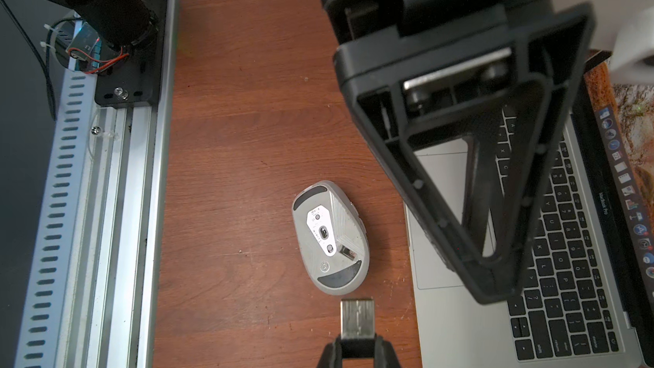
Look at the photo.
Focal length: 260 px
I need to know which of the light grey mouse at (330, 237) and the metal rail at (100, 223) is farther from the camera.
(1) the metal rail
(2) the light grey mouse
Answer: 1
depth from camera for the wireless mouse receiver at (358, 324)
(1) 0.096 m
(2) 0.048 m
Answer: 1
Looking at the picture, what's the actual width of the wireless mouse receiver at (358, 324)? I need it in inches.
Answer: 0.5 in.
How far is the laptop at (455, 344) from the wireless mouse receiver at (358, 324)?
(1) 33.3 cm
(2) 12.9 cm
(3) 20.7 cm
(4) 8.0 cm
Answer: 3
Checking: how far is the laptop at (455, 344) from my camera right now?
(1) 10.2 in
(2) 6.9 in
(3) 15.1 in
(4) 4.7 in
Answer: 1
